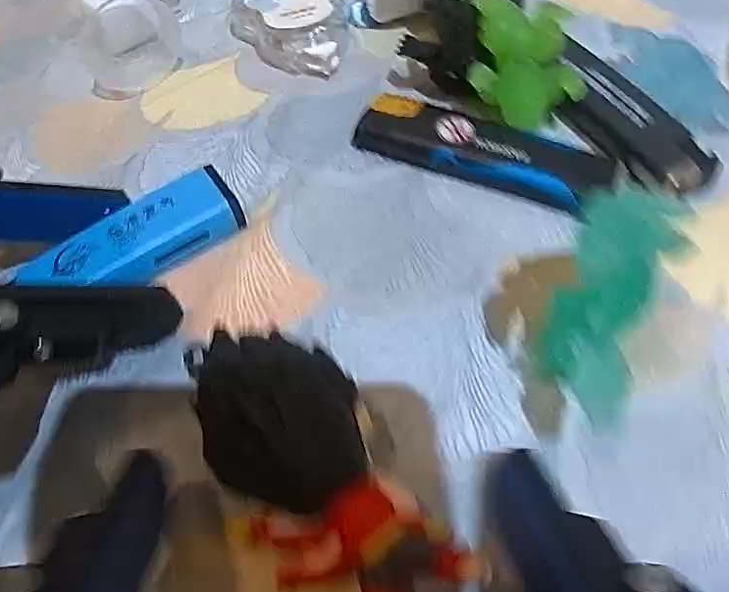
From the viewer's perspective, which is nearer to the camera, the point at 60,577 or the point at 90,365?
the point at 60,577

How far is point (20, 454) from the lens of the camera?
0.13m

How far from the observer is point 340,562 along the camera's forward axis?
10.6 cm

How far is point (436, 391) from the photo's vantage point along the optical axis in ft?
0.44

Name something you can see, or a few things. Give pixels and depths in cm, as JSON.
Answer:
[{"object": "spiky-haired red figurine", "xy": [320, 472], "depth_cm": 10.6}]

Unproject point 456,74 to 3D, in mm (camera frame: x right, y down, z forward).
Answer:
(32, -75, 193)

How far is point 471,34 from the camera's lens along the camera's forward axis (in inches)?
6.67

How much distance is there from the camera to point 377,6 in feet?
0.72

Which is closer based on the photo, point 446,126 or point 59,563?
point 59,563

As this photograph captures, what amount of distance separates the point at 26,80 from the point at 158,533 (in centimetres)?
23.8

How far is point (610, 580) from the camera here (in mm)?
76

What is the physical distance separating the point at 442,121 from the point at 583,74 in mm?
51

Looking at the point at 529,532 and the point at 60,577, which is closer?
the point at 60,577

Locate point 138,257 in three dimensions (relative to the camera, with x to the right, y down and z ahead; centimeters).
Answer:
(-6.0, -1.1, 15.4)

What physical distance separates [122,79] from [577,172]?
0.18 metres

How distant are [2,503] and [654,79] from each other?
22.9cm

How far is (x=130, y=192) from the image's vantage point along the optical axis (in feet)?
0.61

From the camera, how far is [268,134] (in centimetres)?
19.4
